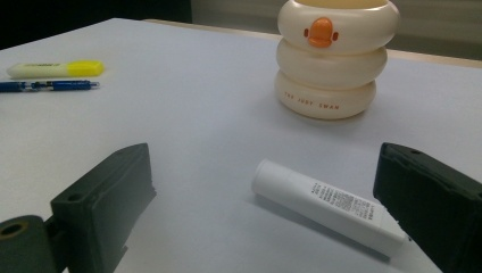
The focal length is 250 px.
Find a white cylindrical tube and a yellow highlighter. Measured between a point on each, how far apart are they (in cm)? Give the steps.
White cylindrical tube: pixel (358, 218), depth ≈ 13.5 cm
Yellow highlighter: pixel (84, 67), depth ≈ 33.4 cm
Difference across the image ≈ 31.0 cm
Depth difference = 33.4 − 13.5 = 19.9 cm
Straight-line distance = √(difference across the image² + depth difference²) = √(31.0² + 19.9²) = 36.8 cm
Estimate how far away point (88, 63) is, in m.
0.338
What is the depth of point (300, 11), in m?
0.199
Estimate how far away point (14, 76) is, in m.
0.333
